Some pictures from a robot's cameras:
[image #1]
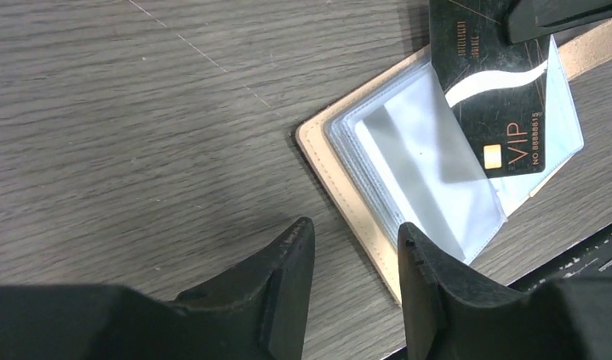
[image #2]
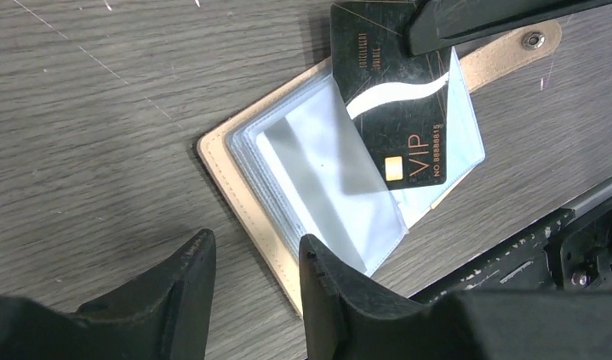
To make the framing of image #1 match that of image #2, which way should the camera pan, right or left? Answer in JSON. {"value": "right"}
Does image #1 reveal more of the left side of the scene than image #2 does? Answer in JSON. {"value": "yes"}
